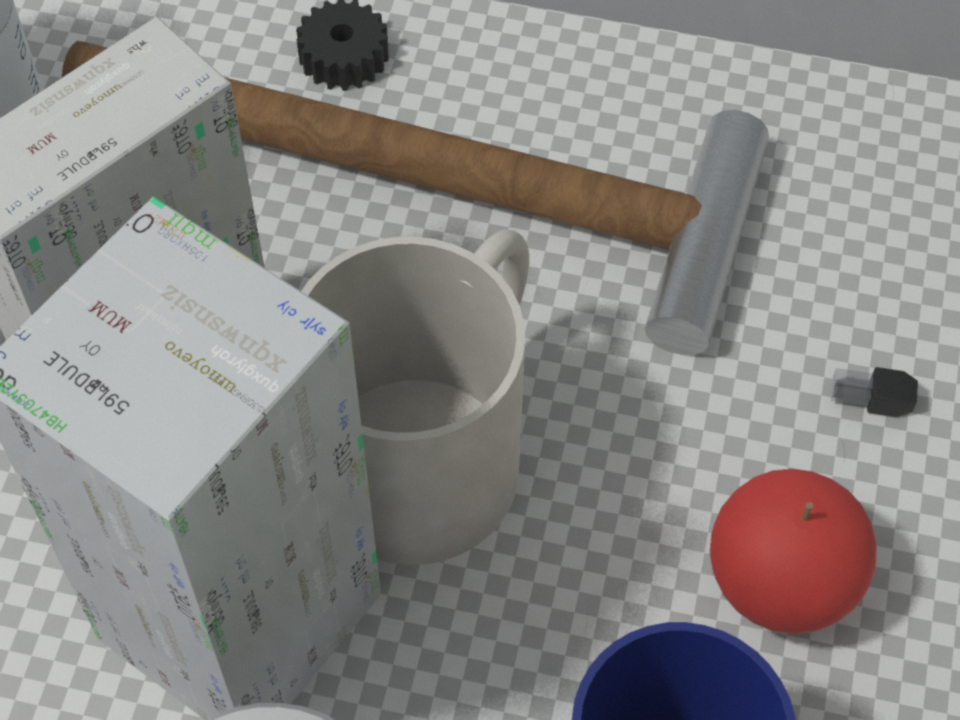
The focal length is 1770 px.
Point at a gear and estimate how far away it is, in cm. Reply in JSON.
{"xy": [342, 44], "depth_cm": 78.9}
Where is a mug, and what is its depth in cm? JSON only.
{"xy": [433, 377], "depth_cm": 71.2}
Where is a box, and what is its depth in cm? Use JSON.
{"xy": [196, 462], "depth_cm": 47.8}
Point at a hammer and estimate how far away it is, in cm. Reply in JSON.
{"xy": [542, 188], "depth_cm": 74.0}
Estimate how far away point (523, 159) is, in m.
0.745
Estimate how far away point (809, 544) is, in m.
0.623
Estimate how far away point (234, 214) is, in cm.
63.0
